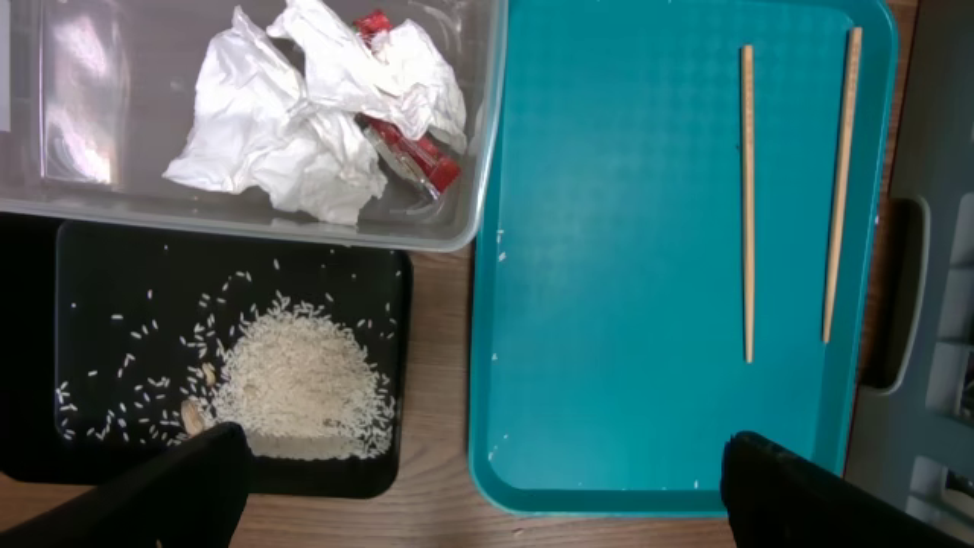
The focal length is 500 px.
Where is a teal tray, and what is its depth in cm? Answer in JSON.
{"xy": [617, 388], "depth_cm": 39.3}
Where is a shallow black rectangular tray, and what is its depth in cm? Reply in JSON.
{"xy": [127, 259], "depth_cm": 35.5}
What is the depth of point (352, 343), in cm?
37.2
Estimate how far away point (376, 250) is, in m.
0.37
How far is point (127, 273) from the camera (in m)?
0.36
